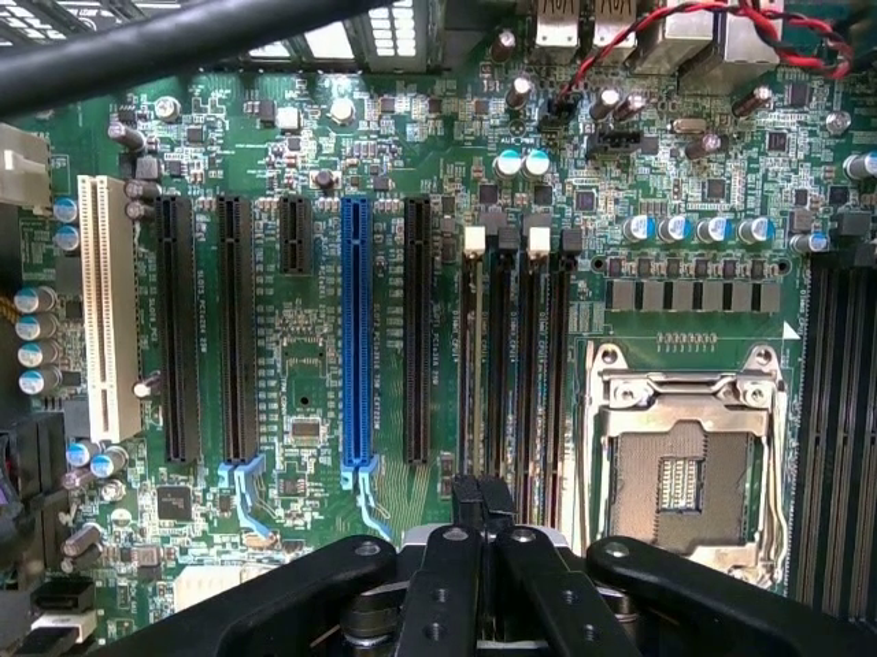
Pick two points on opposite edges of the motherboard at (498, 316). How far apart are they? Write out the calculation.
Physical size ≈ 27.1 cm
Edge pixels: (26, 351), (809, 294)
Apparent size = √((809 - 26)² + (351 - 294)²) = 785 px
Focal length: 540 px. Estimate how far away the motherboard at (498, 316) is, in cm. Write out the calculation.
Distance = focal length × physical size / apparent size = 540 × 27.1 / 785 = 18.6 cm
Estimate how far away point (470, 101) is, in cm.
18.2
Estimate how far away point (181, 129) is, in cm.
18.1
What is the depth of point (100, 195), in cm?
16.7
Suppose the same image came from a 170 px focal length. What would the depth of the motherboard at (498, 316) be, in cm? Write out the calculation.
Distance = focal length × physical size / apparent size = 170 × 27.1 / 785 = 5.9 cm
